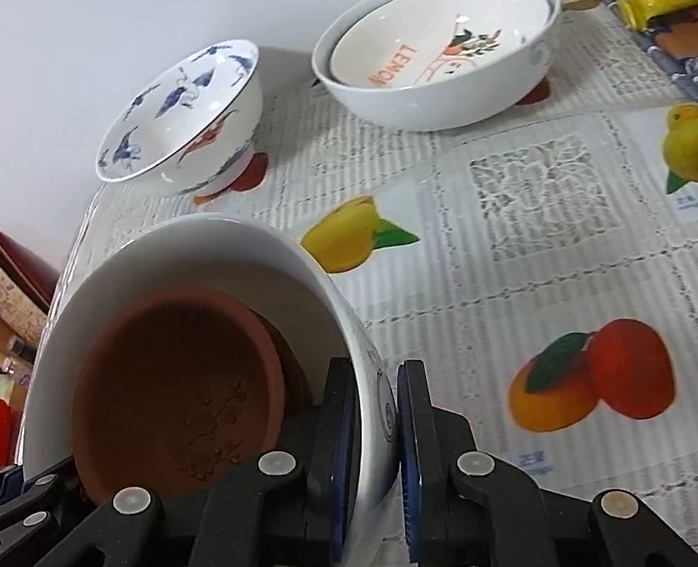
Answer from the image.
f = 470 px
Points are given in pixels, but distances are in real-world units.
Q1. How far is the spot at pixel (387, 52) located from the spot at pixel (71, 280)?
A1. 397 mm

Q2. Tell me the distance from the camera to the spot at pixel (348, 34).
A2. 362 mm

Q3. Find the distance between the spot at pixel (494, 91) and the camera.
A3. 268 mm

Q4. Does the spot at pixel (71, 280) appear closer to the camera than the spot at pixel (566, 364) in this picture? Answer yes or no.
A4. no

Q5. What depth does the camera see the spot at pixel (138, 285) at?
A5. 143 mm

